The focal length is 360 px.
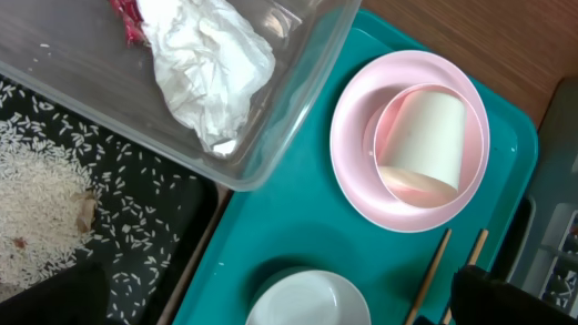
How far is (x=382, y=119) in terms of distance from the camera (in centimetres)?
35.1

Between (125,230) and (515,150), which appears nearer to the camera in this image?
(125,230)

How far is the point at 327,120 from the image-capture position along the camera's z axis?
1.203 ft

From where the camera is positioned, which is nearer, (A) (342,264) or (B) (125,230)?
(B) (125,230)

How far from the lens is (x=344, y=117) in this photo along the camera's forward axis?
1.178 feet

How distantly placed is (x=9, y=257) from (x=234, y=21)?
27.4cm

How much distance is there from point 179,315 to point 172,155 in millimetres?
176

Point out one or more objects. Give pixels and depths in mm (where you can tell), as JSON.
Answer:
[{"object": "pink dish", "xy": [364, 189], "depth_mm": 366}, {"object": "black tray", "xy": [149, 251], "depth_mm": 325}, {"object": "cream cup", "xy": [425, 140], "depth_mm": 318}, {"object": "clear tub", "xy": [303, 74]}, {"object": "crumpled tissue", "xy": [204, 52], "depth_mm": 290}]

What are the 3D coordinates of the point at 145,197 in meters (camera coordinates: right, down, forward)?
(-0.129, 0.032, 0.322)

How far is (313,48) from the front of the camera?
0.30 metres

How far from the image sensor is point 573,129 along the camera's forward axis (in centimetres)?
41.0

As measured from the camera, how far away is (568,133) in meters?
0.41

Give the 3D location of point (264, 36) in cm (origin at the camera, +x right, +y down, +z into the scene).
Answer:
(-2.3, -12.1, 34.0)

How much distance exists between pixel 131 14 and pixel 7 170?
0.17 m

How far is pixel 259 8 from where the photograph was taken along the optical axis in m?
0.34

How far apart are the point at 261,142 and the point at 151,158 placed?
100mm

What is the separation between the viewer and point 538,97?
440 mm

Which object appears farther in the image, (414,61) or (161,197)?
(414,61)
